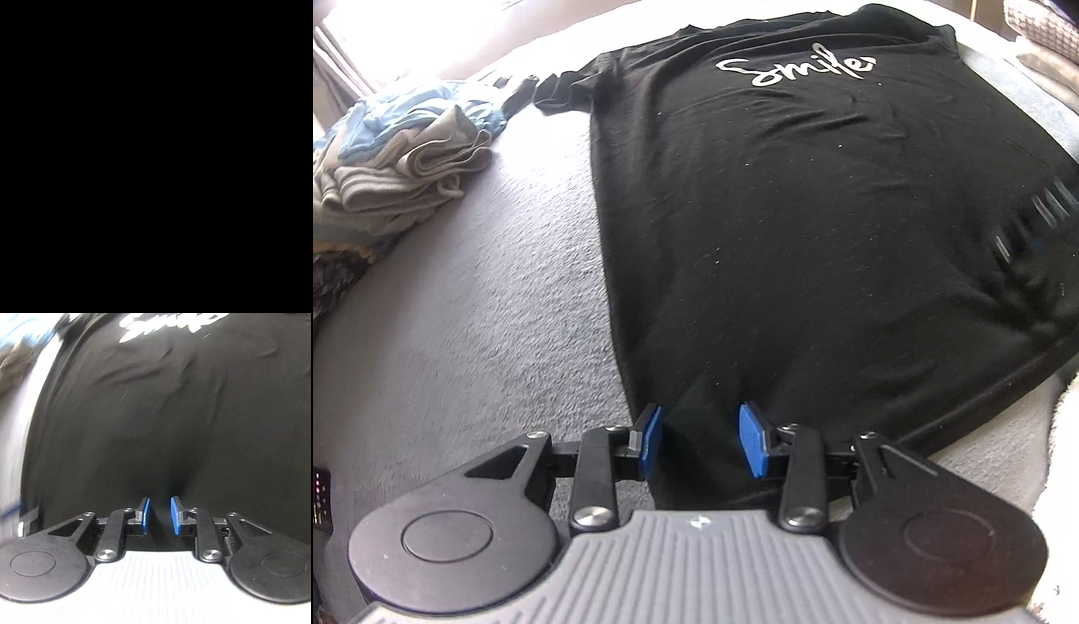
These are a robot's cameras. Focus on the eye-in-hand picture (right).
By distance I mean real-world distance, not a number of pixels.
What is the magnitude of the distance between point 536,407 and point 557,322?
0.172ft

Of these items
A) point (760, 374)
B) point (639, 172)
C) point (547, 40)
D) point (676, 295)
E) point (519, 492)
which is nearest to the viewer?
point (519, 492)

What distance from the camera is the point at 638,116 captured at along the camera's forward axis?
0.916 feet

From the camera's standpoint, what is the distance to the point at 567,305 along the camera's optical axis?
0.206 meters

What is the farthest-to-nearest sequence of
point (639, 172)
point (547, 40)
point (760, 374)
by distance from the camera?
point (547, 40), point (639, 172), point (760, 374)

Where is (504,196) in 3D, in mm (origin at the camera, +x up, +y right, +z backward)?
(117, -180, -282)

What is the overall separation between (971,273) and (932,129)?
0.490ft

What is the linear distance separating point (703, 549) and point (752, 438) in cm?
6.1

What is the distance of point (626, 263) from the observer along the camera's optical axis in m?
0.208

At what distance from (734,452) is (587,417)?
0.251 ft

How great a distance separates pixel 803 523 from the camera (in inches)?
2.24

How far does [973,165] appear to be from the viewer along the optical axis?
194 mm

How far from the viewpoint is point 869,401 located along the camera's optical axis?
149 millimetres

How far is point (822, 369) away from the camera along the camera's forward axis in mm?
160

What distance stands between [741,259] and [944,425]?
14.0 centimetres

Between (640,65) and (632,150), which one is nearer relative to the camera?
(632,150)

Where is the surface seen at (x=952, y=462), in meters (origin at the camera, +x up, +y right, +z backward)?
(-0.066, 0.121, -0.125)

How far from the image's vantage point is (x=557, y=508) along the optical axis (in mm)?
149

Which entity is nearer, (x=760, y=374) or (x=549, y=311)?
(x=760, y=374)

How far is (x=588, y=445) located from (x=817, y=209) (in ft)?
0.599

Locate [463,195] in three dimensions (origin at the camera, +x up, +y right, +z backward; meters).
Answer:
(0.138, -0.257, -0.309)

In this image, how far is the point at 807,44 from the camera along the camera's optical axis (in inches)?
12.13
